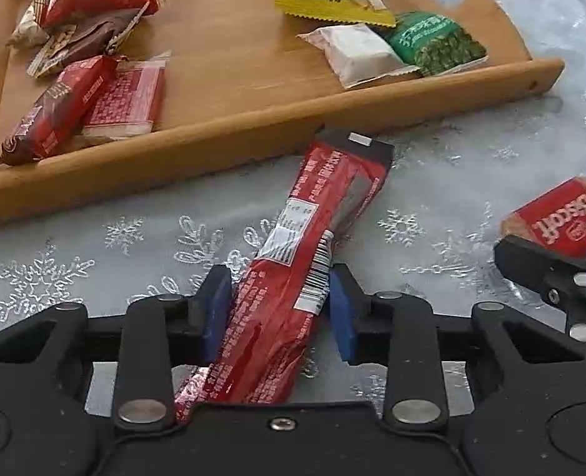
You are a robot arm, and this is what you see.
The long red wrapper seen at 304,244 appears at a camera distance of 15.9 cm.
The wooden tray seen at 223,69 appears at a camera distance of 24.4 cm.
Pixel 209,409 appears at a camera distance of 6.6 cm.
Pixel 455,448 appears at a camera distance of 5.7 cm.
Pixel 79,145 appears at a camera distance of 19.4 cm.
Pixel 96,193 appears at a camera distance of 18.3 cm.
The distance of the long red wrapper seen at 304,244 from the wooden tray seen at 223,69 is about 13.4 cm.
